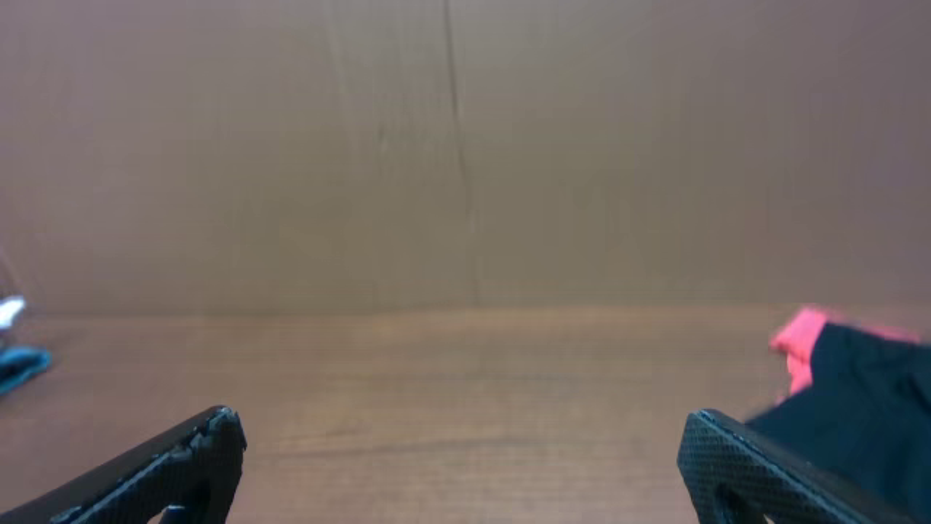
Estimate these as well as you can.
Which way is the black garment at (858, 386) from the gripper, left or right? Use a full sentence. Relative to my fingers, the black garment at (858, 386) is on my right.
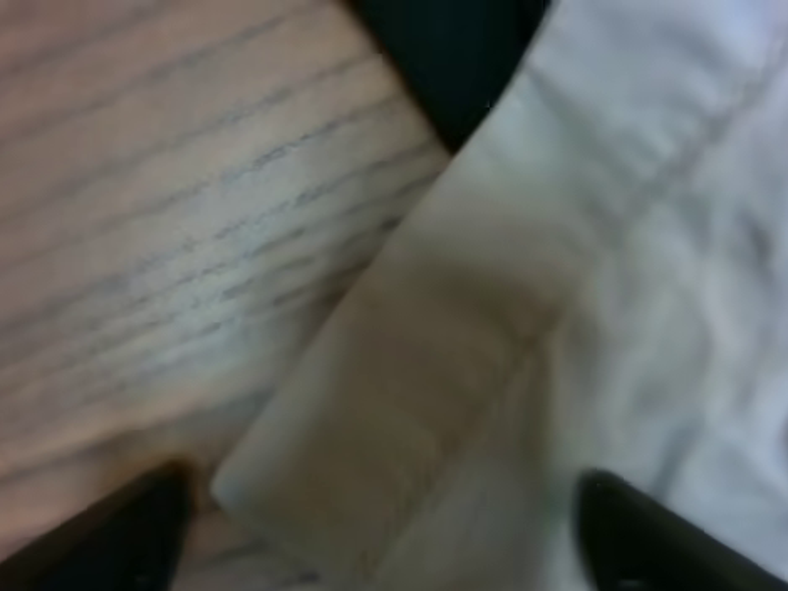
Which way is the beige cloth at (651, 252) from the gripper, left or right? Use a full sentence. Relative to my fingers, the beige cloth at (651, 252) is on my right.
